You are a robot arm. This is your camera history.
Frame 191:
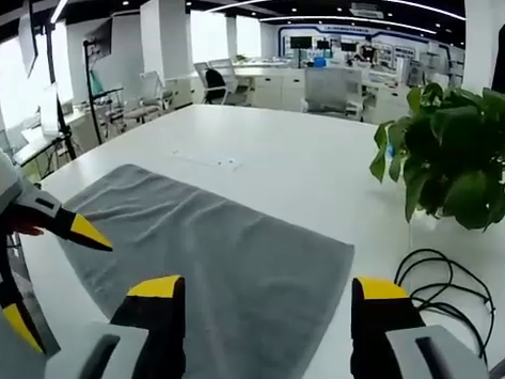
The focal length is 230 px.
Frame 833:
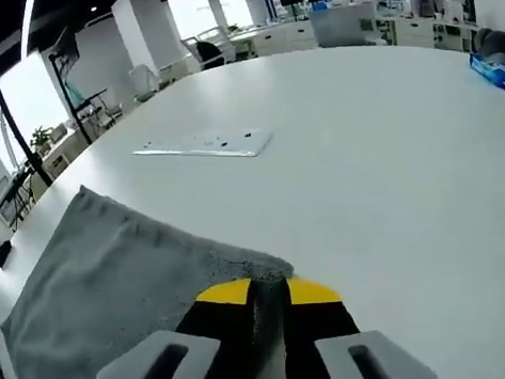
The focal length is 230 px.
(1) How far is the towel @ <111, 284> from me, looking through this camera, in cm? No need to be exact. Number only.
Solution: 17
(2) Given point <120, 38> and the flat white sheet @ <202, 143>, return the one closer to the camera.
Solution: flat white sheet @ <202, 143>
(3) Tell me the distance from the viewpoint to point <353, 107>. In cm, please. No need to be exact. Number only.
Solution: 27
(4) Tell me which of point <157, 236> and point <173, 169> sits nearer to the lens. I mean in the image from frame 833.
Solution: point <157, 236>
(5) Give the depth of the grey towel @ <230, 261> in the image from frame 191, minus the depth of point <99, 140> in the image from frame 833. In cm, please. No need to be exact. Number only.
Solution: -30
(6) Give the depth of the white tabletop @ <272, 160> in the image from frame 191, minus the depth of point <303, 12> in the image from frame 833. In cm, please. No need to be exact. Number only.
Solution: -359
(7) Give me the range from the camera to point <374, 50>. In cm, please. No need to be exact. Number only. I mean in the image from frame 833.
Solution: 49
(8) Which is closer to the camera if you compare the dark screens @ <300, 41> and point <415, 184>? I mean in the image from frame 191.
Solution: point <415, 184>
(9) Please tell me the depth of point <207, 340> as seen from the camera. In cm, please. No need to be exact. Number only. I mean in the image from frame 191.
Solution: 24
